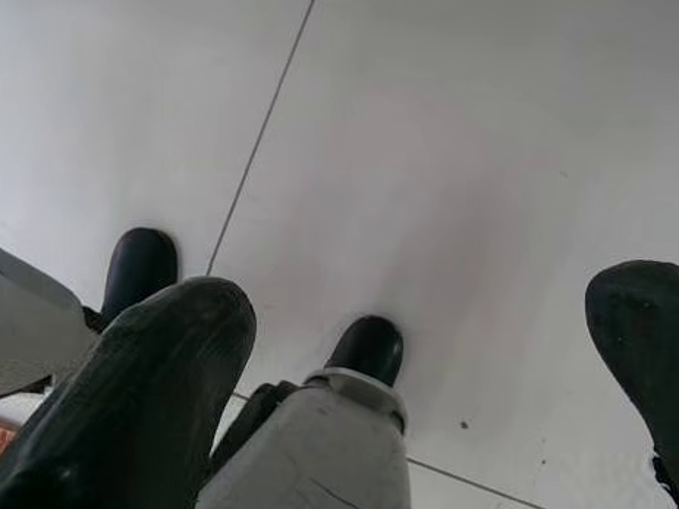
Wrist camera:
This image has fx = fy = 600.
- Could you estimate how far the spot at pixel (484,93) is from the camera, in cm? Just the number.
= 60.8
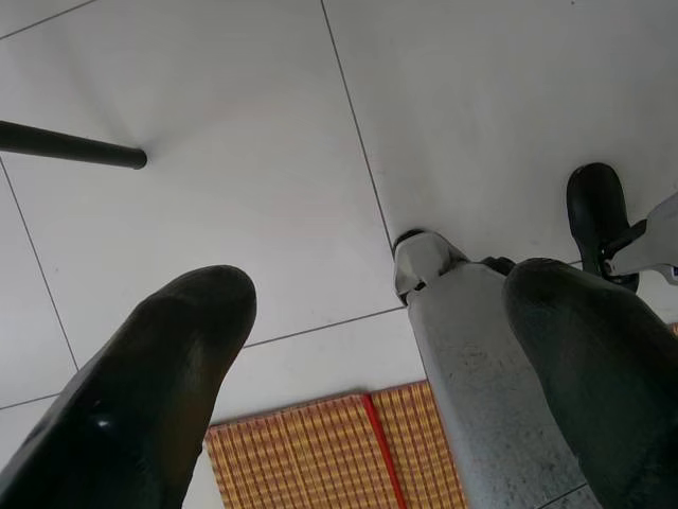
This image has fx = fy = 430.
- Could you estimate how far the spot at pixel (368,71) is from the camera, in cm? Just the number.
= 58.5
